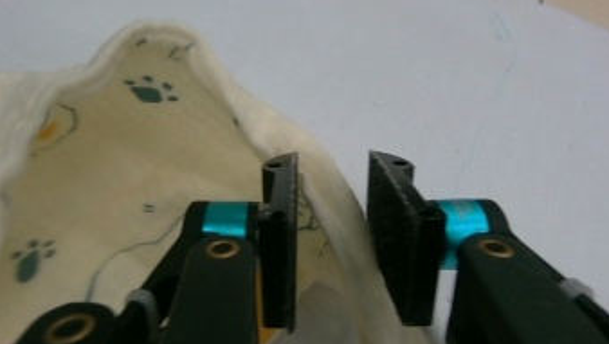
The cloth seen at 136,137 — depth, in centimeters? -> roughly 13.9cm
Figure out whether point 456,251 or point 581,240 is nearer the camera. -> point 456,251
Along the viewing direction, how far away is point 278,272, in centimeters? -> roughly 7.4cm
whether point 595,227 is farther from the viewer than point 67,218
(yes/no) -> yes
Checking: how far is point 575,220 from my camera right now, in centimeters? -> roughly 15.3cm
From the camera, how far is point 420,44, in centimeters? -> roughly 19.3cm
